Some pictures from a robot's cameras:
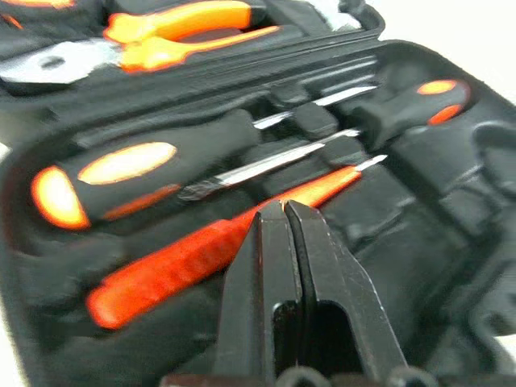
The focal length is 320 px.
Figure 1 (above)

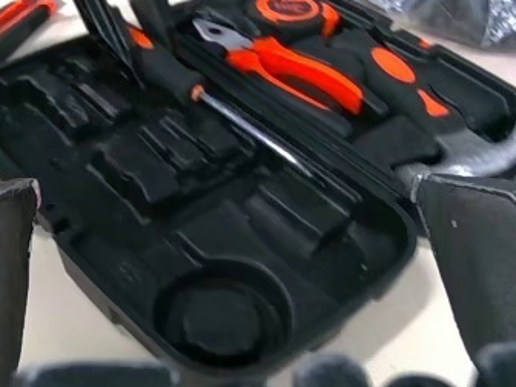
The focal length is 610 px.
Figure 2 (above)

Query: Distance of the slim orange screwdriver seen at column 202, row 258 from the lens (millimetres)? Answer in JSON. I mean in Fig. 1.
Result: {"answer_mm": 97}
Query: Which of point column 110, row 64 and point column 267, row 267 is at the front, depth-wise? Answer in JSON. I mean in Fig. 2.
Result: {"answer": "point column 267, row 267"}
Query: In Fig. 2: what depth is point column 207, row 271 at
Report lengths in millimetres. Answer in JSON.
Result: {"answer_mm": 273}
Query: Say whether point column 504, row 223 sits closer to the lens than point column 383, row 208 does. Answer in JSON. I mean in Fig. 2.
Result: {"answer": true}
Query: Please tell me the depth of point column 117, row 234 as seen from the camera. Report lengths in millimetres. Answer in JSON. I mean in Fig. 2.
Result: {"answer_mm": 281}
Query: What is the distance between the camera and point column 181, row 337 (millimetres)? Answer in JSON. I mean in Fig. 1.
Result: {"answer_mm": 83}
